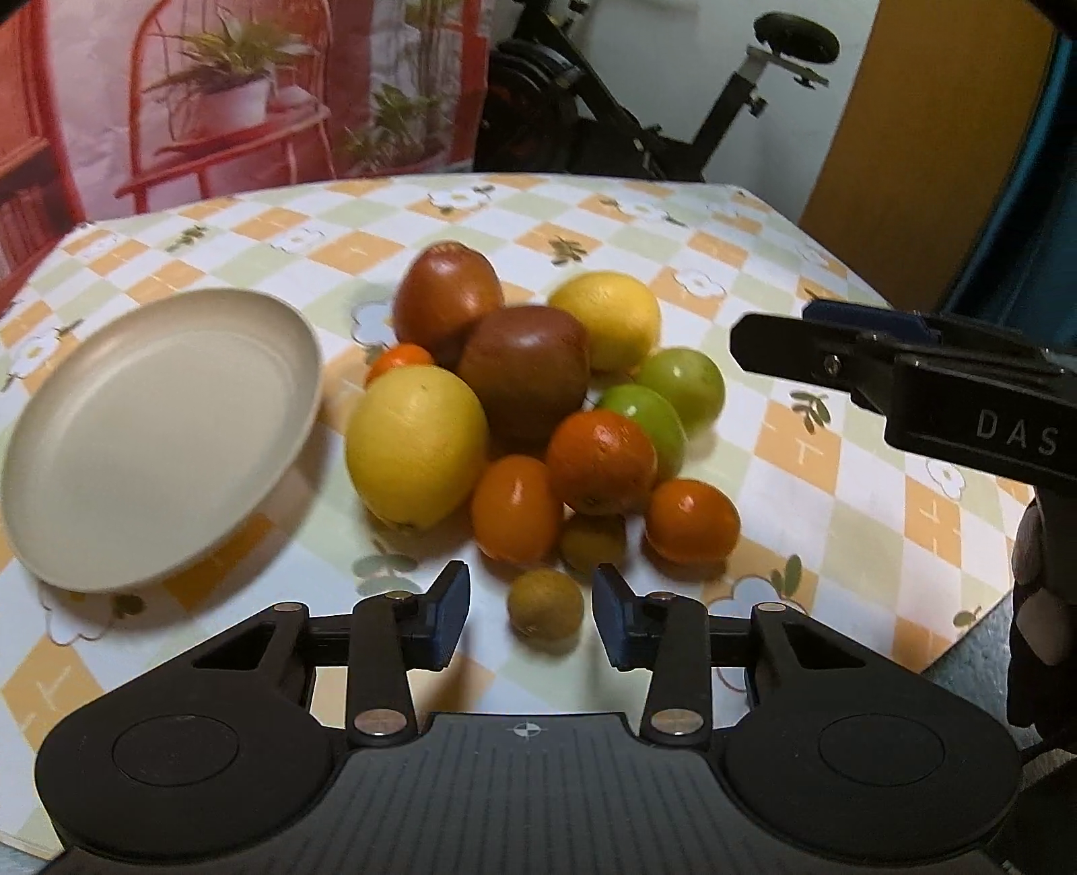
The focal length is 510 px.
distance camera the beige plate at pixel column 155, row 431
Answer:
208 millimeters.
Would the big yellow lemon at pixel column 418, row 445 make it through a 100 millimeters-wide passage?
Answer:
Yes.
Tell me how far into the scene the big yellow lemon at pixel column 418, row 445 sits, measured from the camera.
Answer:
173 millimeters.
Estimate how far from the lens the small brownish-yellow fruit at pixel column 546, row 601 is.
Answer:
164 millimeters.
